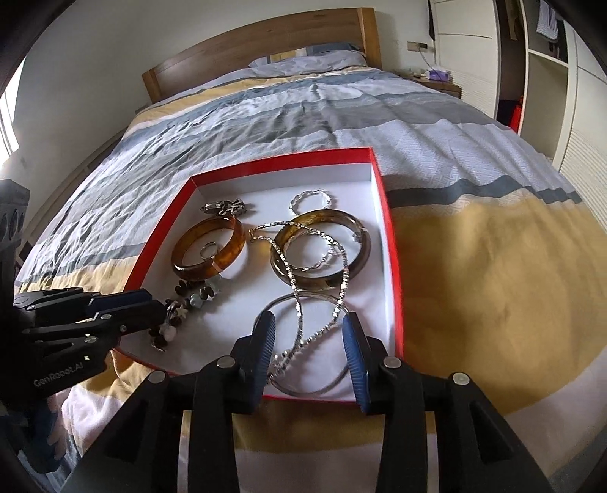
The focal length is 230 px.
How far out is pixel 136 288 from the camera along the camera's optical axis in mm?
161

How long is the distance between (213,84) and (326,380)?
1.63 metres

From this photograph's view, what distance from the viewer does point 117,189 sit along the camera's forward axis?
16.38 inches

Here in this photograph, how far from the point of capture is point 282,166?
0.22 metres

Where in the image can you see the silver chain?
(323, 330)

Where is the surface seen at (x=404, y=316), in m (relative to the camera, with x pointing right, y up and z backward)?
(0.058, -0.035, -0.130)

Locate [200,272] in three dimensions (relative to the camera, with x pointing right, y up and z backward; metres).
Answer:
(-0.086, -0.011, -0.171)

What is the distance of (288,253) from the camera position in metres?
0.18

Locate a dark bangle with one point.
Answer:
[357,243]

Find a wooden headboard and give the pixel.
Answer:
(266, 46)

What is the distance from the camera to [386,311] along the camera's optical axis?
0.454 feet

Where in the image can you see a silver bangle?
(304,389)

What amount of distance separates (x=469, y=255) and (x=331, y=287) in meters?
0.10

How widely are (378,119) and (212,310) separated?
0.36 metres

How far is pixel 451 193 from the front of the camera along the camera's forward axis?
17.9 cm

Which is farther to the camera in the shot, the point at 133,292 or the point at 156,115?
the point at 156,115

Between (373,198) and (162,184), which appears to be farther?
(162,184)

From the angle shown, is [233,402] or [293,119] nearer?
[233,402]

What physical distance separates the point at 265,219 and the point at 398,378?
0.592 ft

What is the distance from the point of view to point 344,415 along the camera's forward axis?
4.09 inches

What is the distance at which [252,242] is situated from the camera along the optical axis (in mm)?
199
